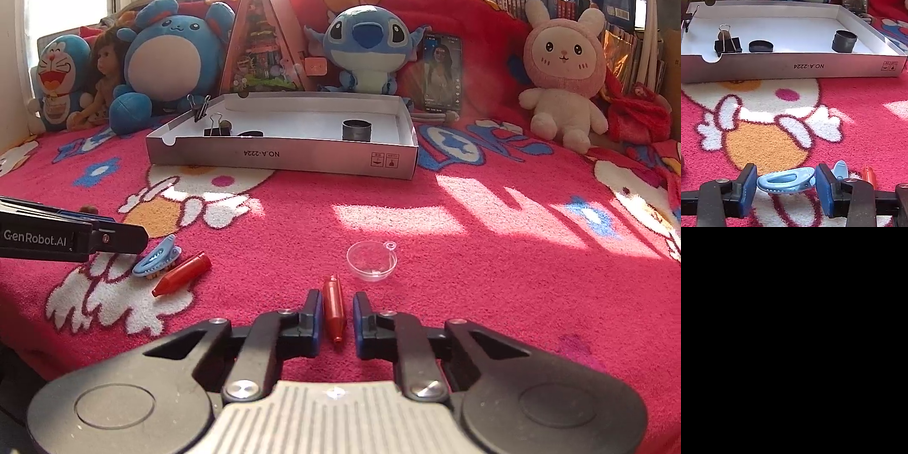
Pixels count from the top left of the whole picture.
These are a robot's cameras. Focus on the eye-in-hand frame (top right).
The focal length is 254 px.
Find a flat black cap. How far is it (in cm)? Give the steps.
Position in the image: (761, 46)
Edge pixels: (748, 46), (773, 46)
Span in the image = 773 − 748 = 25 px
True span ≈ 3.4 cm
Distance from the camera = focal length × true span / span in the image = 254 × 3.4 / 25 = 34.5 cm
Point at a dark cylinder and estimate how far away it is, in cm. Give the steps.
Position in the image: (844, 41)
Edge pixels: (833, 38), (854, 45)
Span in the image = √((854 − 833)² + (45 − 38)²) = 22 px
True span ≈ 3.3 cm
Distance from the camera = focal length × true span / span in the image = 254 × 3.3 / 22 = 38.1 cm
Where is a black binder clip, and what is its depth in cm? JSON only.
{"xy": [727, 42], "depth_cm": 32.1}
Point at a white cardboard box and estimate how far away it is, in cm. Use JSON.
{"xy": [789, 66], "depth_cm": 28.4}
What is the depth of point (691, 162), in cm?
18.5
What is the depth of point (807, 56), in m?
0.282
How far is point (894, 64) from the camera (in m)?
0.327
